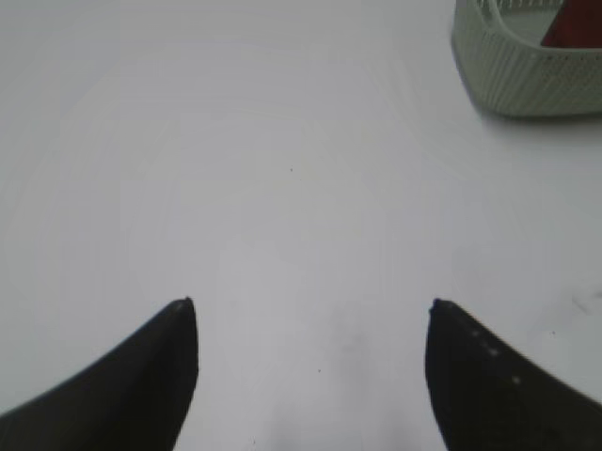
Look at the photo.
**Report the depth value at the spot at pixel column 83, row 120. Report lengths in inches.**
16.3

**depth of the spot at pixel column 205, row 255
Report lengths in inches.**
14.0

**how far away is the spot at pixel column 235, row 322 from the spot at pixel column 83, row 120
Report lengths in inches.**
9.2

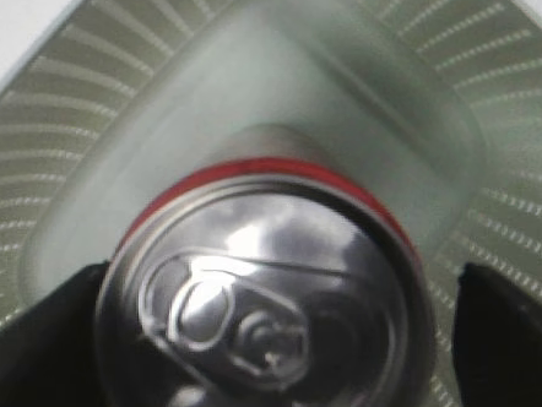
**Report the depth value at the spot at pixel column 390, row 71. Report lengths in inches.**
8.6

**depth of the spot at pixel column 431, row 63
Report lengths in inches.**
8.2

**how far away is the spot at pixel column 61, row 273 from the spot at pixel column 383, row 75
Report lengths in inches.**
5.6

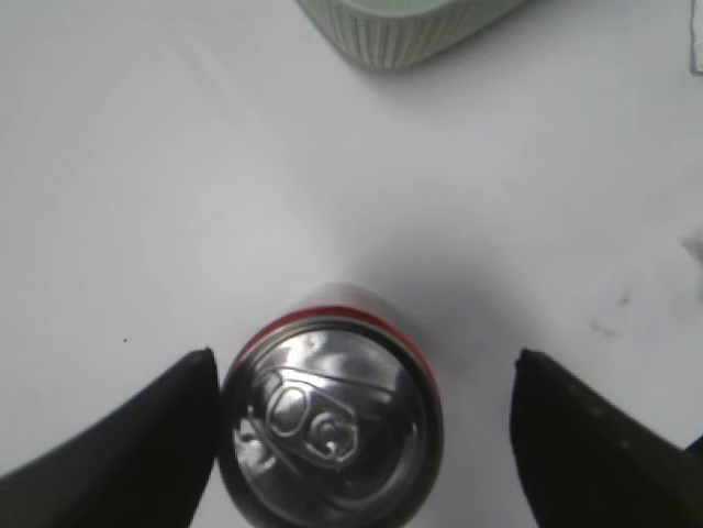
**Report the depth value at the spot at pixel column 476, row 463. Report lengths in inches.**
10.5

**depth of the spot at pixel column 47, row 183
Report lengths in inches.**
10.3

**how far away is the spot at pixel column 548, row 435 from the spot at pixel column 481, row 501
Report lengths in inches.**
7.5

